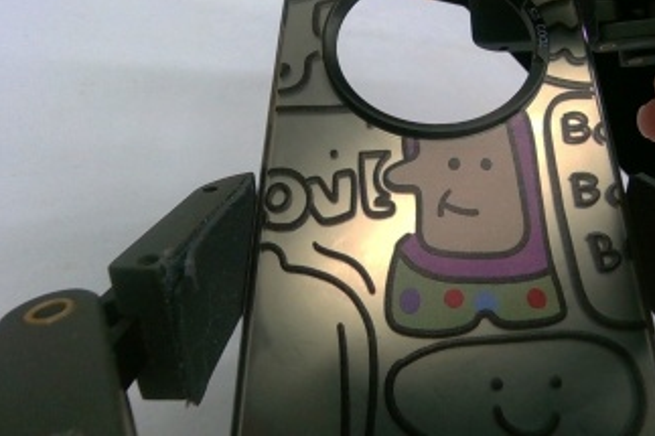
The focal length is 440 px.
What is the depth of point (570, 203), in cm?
8.2
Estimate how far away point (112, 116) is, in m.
0.175
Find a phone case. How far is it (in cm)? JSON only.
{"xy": [449, 319], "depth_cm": 7.4}
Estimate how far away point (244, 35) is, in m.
0.254
